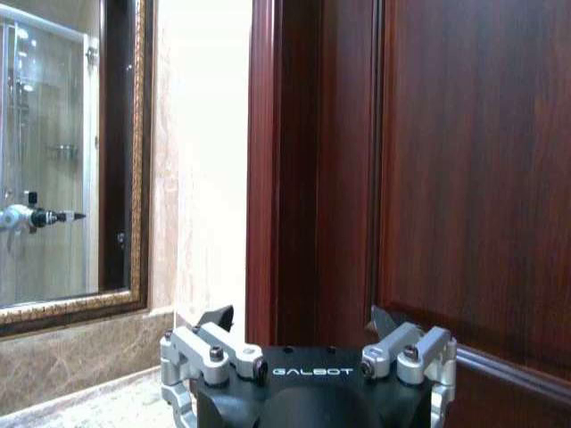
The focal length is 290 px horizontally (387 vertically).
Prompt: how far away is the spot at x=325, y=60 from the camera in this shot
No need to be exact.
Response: 56 centimetres.

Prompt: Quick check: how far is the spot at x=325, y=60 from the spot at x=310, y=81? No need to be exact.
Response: 4 centimetres.

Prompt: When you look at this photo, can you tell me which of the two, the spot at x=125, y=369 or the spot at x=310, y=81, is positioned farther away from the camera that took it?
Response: The spot at x=125, y=369.

